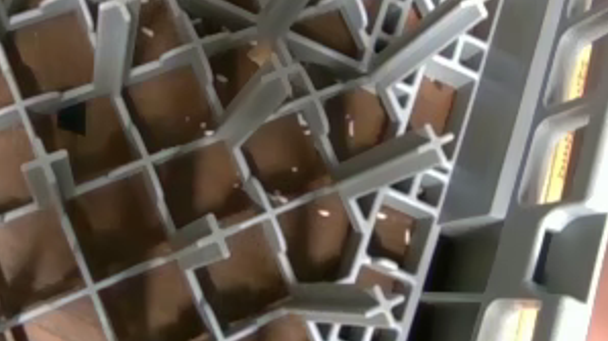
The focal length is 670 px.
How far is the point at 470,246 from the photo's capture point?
0.931 ft

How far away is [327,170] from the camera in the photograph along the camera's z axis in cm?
29.8

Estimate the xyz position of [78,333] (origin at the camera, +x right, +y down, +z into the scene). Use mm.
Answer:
(-90, 66, 256)

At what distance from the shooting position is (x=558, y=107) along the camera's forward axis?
0.850 feet

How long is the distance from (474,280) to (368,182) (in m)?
0.06

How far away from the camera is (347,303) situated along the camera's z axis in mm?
237

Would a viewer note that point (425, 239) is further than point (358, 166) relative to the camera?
Yes

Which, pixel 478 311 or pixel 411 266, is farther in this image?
pixel 411 266

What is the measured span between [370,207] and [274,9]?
0.09m

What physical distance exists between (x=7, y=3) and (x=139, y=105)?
6.9cm

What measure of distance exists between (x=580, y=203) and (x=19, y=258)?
0.20 meters

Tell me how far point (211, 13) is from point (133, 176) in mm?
80

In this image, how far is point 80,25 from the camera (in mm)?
274

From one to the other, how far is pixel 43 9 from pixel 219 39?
7.4cm

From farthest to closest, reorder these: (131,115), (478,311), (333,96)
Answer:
1. (333,96)
2. (131,115)
3. (478,311)

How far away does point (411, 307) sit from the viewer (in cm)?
29.0

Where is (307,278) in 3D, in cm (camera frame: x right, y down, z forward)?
(0.0, 4.6, 29.0)

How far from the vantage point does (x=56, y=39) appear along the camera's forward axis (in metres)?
0.27

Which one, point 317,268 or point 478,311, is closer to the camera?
point 478,311

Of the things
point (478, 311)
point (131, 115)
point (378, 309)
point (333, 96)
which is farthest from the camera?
point (333, 96)

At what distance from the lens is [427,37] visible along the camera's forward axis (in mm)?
256

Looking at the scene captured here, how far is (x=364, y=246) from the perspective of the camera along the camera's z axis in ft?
0.95

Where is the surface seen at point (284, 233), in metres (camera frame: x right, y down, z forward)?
(-0.009, 0.027, 0.288)
